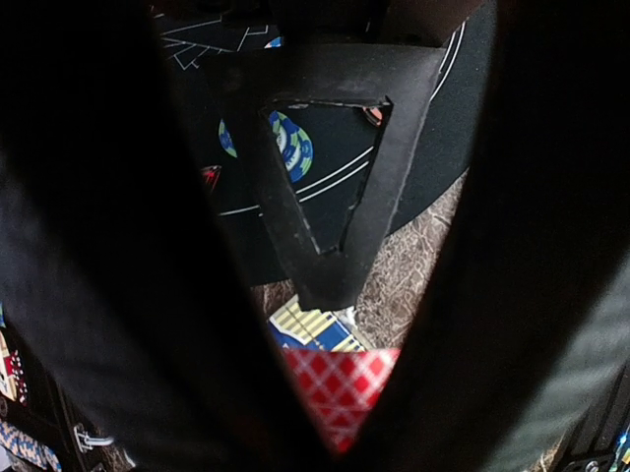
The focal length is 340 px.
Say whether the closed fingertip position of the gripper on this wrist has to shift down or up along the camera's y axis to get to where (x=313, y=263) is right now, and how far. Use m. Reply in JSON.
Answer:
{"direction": "up", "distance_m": 0.047}

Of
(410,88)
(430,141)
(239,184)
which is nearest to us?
(410,88)

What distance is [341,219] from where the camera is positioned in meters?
0.209

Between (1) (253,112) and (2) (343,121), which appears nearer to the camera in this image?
(1) (253,112)

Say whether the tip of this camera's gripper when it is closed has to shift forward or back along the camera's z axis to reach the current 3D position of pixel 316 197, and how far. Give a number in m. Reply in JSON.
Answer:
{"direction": "forward", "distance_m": 0.118}

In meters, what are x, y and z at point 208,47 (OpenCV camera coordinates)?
(-0.073, -0.140, 0.216)

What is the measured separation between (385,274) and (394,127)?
0.135 m

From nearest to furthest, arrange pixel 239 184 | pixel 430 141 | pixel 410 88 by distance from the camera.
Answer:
pixel 410 88
pixel 430 141
pixel 239 184

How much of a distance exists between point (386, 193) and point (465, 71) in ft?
0.534

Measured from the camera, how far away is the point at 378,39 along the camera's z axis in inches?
3.18

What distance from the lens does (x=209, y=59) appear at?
0.287 ft

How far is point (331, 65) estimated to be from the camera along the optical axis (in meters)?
0.086

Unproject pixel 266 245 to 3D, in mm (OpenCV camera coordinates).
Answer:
(-26, 5, 217)

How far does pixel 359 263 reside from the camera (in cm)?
9.2

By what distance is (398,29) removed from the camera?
0.073 metres

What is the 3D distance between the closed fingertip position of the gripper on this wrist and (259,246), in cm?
13.9

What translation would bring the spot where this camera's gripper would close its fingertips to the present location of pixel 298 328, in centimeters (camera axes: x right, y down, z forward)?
(-0.7, 0.1, 10.7)

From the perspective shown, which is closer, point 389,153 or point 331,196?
point 389,153

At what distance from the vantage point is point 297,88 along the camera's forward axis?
0.288 ft

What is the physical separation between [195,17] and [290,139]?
13.6 centimetres

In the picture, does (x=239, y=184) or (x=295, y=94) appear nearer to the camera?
(x=295, y=94)

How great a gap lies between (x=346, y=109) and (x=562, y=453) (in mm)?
334

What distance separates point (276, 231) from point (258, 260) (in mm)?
129

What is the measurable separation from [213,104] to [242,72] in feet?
0.477

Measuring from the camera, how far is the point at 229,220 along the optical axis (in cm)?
22.0

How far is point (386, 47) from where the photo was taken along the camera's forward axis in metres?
0.084

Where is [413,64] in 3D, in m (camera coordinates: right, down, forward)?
(0.031, -0.049, 0.084)
